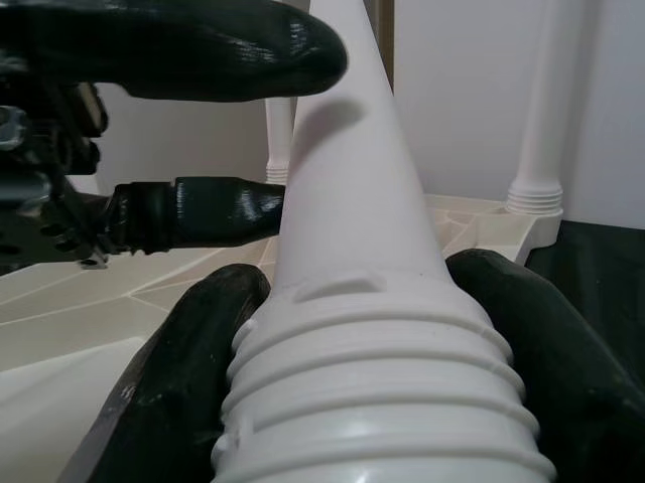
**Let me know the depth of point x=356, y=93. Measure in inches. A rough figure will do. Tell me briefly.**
Roughly 4 in.

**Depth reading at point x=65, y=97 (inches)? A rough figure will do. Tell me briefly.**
I'd estimate 4 in.

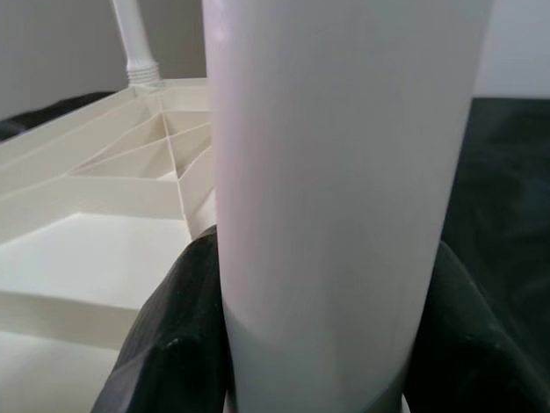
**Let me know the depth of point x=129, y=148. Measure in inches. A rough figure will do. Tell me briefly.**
Roughly 13 in.

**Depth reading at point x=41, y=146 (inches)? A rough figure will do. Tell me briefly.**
I'd estimate 12 in.

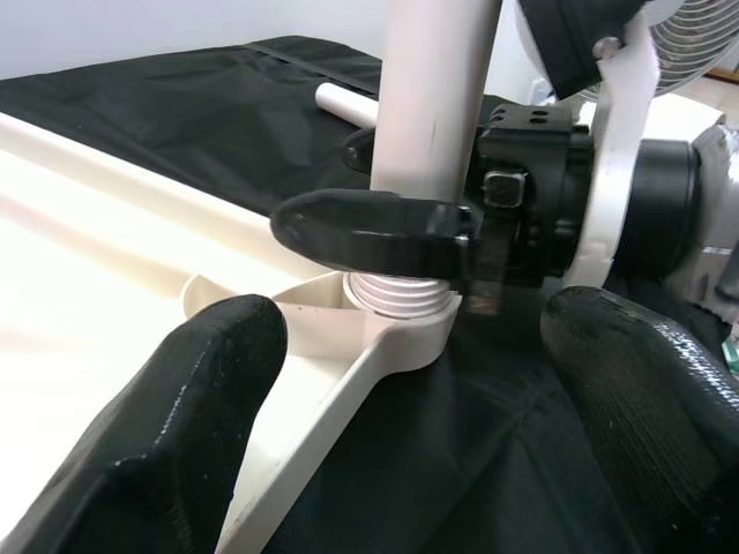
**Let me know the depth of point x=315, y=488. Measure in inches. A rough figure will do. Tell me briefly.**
Roughly 7 in.

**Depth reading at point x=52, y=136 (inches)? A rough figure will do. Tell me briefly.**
I'd estimate 10 in.

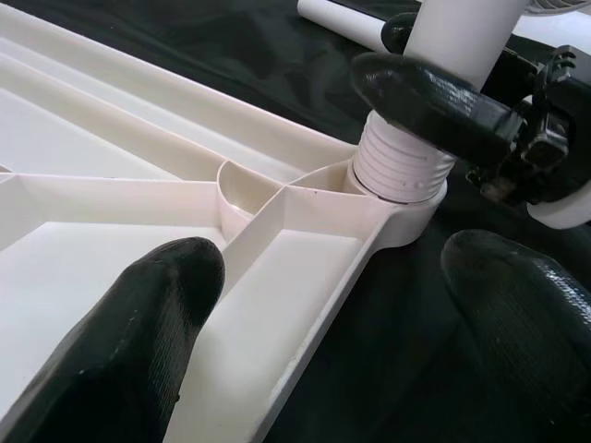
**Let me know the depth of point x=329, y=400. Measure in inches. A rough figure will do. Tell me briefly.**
Roughly 6 in.

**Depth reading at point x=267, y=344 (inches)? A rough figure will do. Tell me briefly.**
I'd estimate 6 in.

